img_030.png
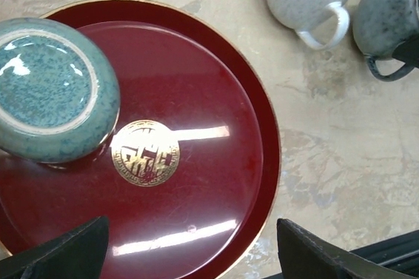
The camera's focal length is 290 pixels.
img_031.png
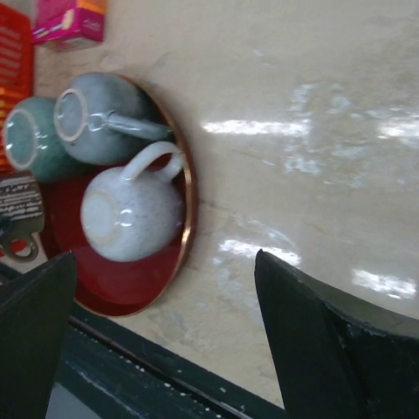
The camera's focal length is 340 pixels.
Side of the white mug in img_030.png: right.
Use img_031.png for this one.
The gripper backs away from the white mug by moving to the right.
